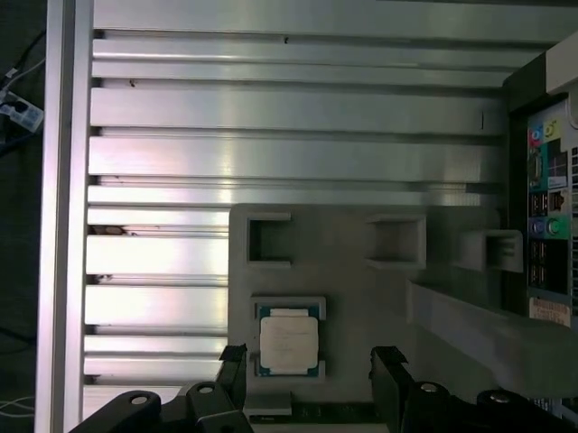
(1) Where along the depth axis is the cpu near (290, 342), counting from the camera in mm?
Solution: Approximately 264 mm
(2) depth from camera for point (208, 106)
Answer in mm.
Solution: Approximately 288 mm
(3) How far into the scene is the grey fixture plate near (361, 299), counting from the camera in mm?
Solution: Approximately 281 mm
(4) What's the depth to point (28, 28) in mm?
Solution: Approximately 1106 mm
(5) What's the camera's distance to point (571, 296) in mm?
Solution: Approximately 233 mm
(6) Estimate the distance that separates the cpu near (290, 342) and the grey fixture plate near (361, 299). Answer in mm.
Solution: Approximately 65 mm
